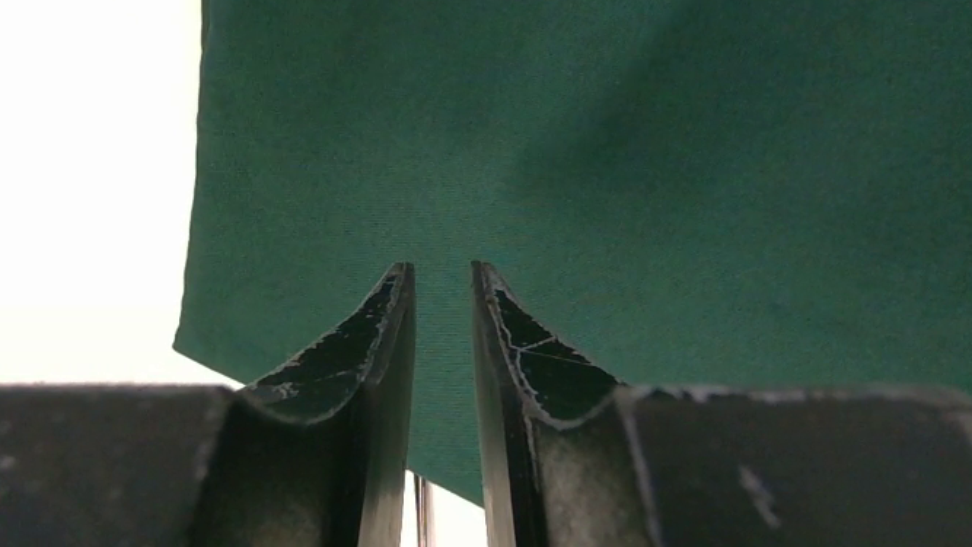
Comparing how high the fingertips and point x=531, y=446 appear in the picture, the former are higher.
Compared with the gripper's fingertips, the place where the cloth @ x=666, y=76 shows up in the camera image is higher.
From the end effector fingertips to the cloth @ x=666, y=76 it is 7.2 centimetres.
